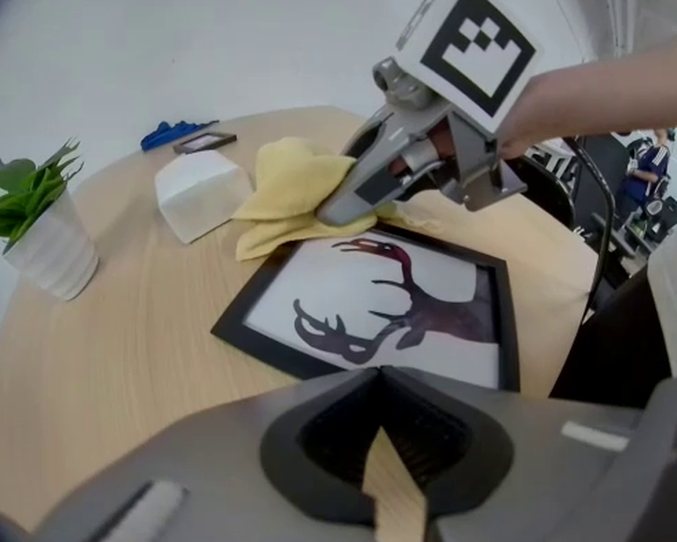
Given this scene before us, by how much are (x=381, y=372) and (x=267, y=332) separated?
0.076m

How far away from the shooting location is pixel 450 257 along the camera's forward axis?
17.0 centimetres

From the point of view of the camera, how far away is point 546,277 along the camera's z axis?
0.520 ft

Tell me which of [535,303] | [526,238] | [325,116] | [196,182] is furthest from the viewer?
[325,116]

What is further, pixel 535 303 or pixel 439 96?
pixel 535 303

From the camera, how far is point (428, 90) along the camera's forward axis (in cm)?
8.8

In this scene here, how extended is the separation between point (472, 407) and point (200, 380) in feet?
0.502

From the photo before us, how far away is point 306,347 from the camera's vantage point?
4.91 inches

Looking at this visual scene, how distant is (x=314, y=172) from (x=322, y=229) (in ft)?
0.171

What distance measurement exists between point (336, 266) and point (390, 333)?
0.224 feet

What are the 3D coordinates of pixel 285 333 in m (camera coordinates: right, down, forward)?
(-0.035, 0.040, 0.131)

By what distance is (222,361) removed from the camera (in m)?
0.127

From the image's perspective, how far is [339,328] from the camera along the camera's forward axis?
0.436 feet

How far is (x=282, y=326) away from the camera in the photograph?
0.134 m

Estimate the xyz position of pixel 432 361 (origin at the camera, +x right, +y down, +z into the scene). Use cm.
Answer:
(5.7, 5.7, 11.5)

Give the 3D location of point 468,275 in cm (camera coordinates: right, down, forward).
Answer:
(11.2, 0.4, 15.7)

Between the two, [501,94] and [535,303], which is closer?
[501,94]

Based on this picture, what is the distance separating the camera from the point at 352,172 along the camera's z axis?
14.3 centimetres

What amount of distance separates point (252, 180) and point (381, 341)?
280 mm

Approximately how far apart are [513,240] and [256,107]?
35.24 inches

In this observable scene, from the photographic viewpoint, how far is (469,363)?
111 millimetres

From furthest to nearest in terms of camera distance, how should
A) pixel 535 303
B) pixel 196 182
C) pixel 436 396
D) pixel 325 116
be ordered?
pixel 325 116 > pixel 196 182 > pixel 535 303 > pixel 436 396

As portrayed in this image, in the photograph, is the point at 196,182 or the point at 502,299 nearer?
the point at 502,299
